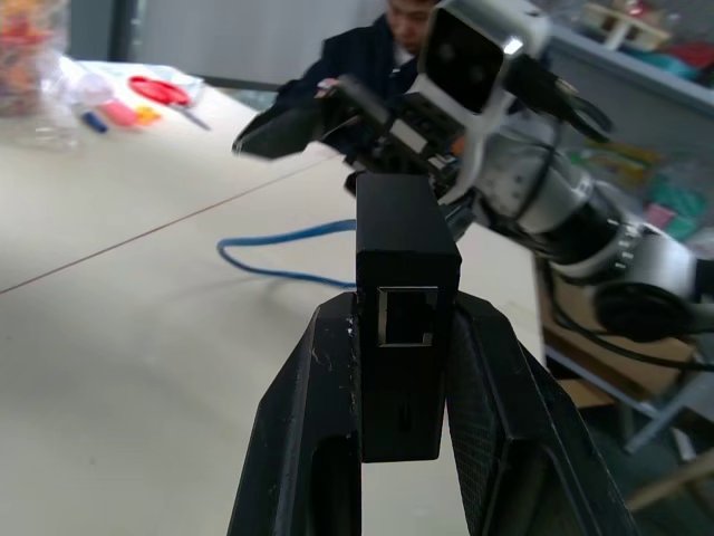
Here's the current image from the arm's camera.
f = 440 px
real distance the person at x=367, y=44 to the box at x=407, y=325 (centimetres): 100.3
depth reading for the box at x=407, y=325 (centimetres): 8.8
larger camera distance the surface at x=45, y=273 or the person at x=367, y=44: person at x=367, y=44
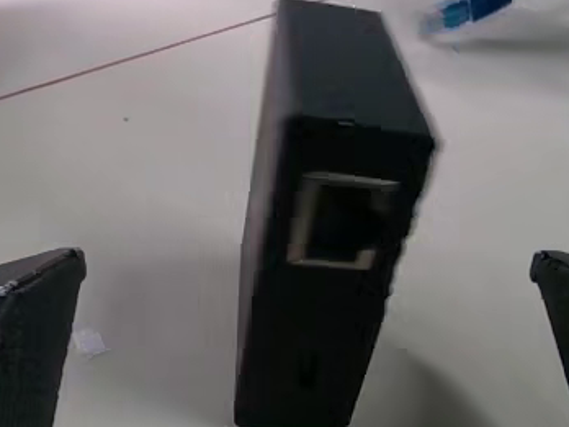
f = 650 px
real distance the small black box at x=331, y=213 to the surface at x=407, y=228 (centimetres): 0.9
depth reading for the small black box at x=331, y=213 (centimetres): 7.5
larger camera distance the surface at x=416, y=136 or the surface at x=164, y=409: surface at x=164, y=409
